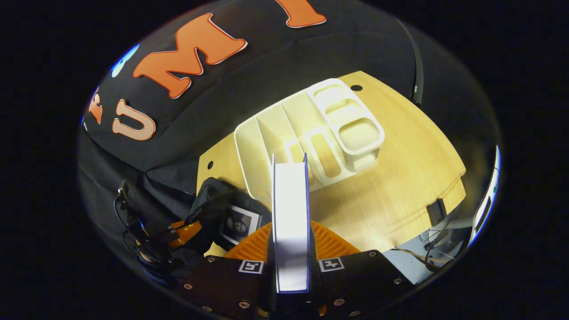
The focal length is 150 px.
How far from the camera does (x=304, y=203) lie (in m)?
0.131

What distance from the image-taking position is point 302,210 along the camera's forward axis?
12.8 cm

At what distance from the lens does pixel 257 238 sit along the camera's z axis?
0.350 feet

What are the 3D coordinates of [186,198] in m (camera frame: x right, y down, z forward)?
(-0.832, 0.327, 0.967)

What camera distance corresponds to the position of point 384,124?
377 mm

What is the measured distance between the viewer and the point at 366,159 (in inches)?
12.28

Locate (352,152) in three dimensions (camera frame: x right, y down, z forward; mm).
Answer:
(130, -25, 254)

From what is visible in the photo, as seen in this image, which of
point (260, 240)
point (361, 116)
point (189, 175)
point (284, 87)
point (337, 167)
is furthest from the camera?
point (189, 175)

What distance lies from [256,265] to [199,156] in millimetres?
947

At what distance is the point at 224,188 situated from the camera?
0.503 m

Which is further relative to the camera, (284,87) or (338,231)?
(284,87)

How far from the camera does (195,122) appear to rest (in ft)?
1.839

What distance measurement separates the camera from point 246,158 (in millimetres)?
403

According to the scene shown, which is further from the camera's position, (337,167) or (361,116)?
(337,167)

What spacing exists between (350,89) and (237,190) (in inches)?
20.41

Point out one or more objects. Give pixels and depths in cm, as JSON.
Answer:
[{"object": "white-bordered book", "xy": [239, 225], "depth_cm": 41.9}, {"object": "blue cover", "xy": [290, 213], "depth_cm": 12.7}]

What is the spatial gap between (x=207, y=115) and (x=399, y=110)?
79.3 cm

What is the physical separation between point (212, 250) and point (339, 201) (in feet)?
1.985
